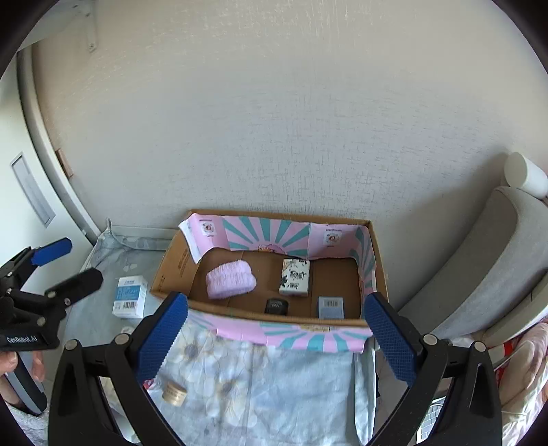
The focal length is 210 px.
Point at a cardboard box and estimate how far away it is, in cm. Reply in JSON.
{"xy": [238, 318], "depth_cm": 23.0}
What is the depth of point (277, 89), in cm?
20.7
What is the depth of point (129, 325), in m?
0.308
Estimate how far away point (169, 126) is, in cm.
25.0
